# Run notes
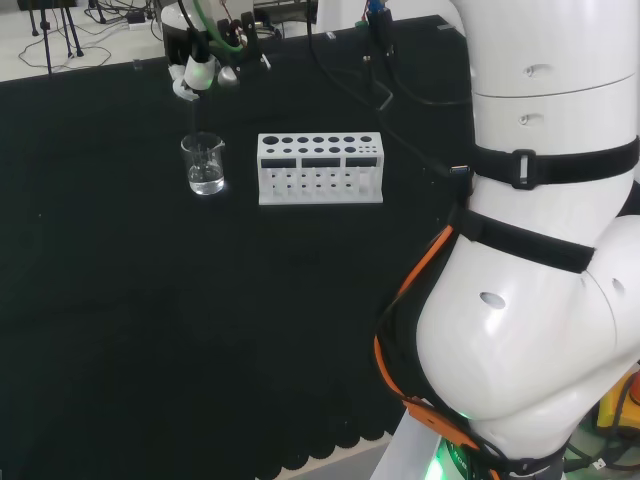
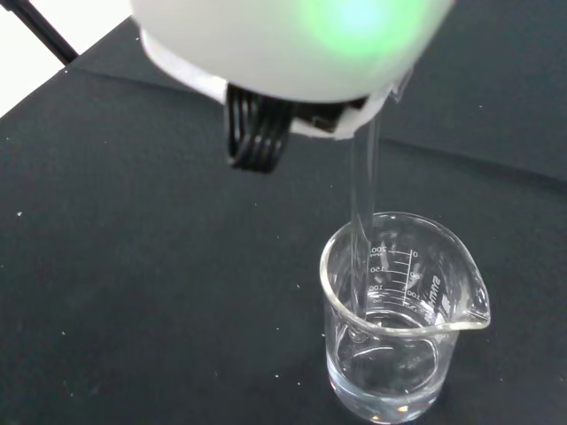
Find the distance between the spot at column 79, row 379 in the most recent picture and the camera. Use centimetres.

around 32.5 cm

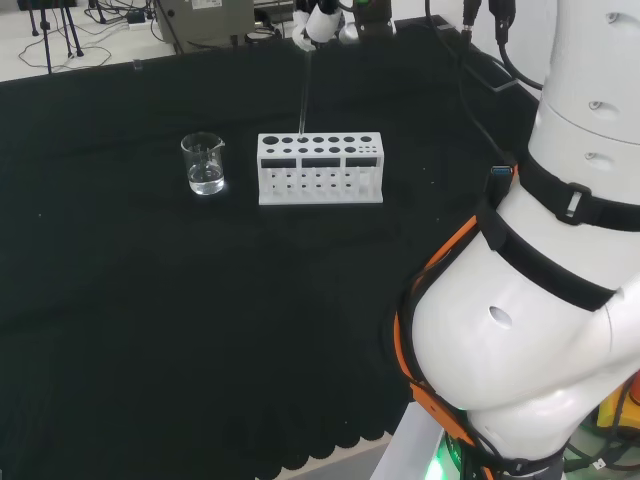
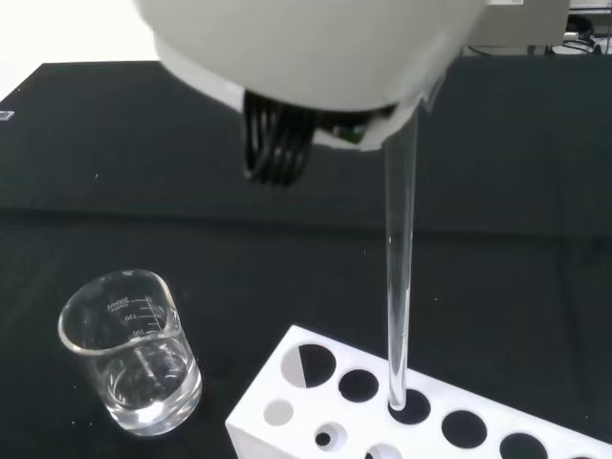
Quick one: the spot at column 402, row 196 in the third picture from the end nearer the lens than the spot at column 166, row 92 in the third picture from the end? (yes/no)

yes

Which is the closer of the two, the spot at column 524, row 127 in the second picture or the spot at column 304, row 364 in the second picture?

the spot at column 304, row 364 in the second picture

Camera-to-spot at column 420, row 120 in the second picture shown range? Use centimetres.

around 46.2 cm

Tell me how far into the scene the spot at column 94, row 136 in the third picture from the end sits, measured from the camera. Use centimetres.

around 47.9 cm

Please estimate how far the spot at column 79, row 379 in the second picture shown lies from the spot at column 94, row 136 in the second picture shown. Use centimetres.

around 23.1 cm

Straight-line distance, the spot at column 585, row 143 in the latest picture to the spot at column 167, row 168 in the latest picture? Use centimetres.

around 43.5 cm

